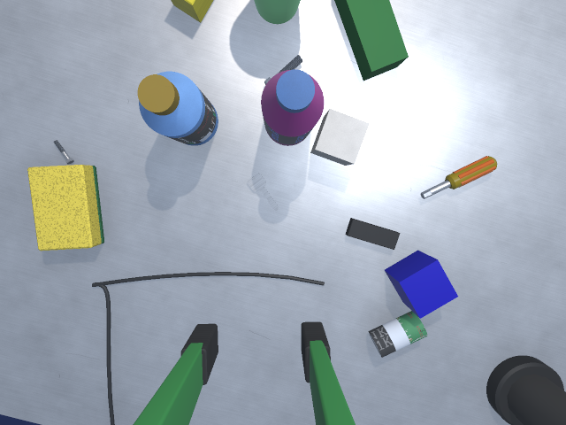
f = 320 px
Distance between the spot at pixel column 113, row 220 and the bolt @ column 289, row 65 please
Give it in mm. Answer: 278 mm
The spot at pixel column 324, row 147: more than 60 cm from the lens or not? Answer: no
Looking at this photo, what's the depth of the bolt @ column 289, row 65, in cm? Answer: 36.5 cm
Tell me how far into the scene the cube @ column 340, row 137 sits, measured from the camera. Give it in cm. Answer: 34.1 cm
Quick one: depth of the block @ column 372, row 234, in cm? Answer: 38.6 cm
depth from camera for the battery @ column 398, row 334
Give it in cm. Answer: 38.0 cm
